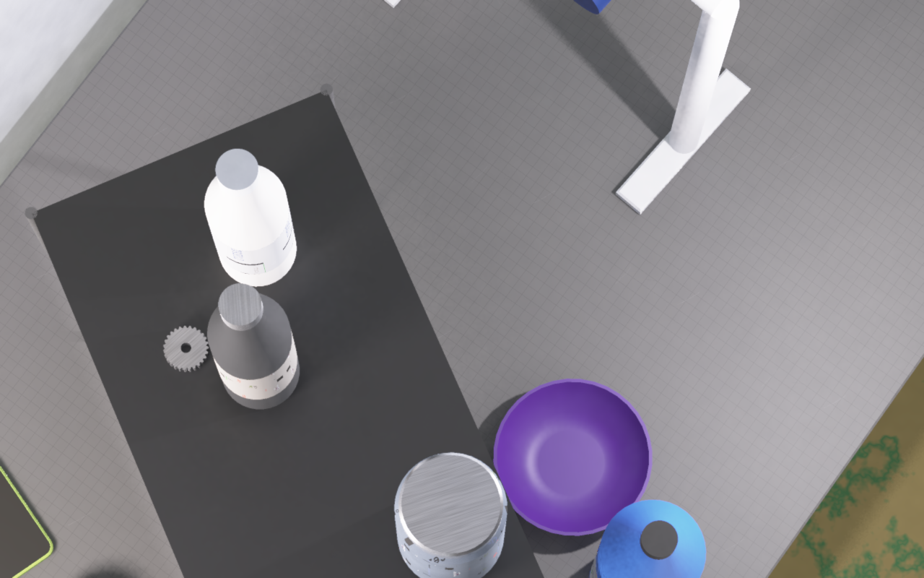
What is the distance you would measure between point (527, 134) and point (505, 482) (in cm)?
33.8

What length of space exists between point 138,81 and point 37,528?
0.43m

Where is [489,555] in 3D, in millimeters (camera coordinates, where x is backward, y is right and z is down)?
(-2153, 20, 193)

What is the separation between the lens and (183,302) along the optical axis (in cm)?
229.3

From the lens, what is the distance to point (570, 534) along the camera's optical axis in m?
2.68

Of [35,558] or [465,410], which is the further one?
[35,558]

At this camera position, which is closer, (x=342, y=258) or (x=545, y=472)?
(x=342, y=258)

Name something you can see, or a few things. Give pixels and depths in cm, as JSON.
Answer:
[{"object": "bottle", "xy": [250, 220], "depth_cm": 213.7}, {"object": "gear", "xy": [186, 339], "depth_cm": 227.7}]

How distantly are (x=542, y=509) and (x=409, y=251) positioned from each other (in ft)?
0.90

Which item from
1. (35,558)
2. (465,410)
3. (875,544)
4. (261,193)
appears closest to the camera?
(261,193)

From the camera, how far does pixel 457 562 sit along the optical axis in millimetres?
2116

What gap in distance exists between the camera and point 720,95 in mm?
2797

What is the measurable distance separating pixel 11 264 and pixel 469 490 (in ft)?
2.63

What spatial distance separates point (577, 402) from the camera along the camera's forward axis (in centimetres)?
272.7

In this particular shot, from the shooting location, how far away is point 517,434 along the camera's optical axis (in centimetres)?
271.9

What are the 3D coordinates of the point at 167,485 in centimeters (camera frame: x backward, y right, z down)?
(-226.1, -22.4, 14.9)

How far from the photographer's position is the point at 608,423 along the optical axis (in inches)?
107.36

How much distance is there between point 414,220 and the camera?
278.1cm
